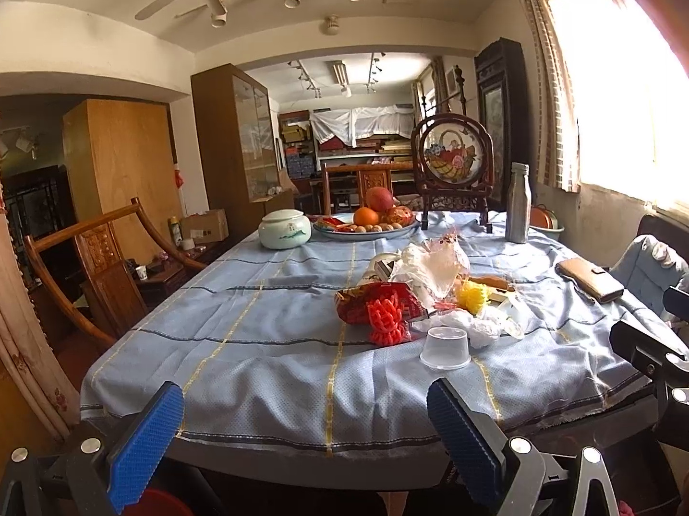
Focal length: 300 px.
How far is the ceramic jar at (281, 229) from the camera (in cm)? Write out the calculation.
True size ≈ 13.8 cm
Edge pixels: (258, 235), (311, 223)
Size in the image = √((311 - 258)² + (235 - 223)²) = 54 px
Depth = focal length × true size / size in the image = 300 × 13.8 / 54 = 76.7 cm
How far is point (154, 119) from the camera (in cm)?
201.8
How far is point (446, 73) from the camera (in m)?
2.433
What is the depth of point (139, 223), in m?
2.030
